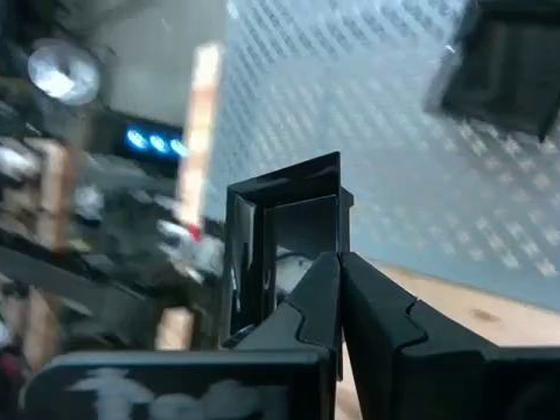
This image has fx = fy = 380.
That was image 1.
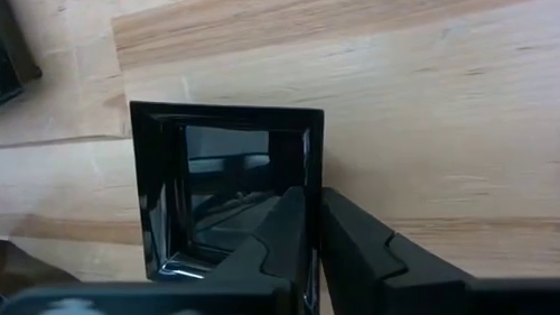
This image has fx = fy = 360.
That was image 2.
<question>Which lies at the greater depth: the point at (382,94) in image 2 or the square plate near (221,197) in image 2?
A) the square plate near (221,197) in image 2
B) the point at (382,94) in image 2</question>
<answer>A)</answer>
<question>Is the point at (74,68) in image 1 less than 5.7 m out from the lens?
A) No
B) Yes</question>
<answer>B)</answer>
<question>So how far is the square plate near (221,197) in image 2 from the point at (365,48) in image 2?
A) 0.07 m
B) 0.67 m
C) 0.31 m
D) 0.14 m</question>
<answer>A)</answer>
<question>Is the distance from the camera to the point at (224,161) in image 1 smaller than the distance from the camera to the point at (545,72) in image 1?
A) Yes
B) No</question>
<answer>B)</answer>
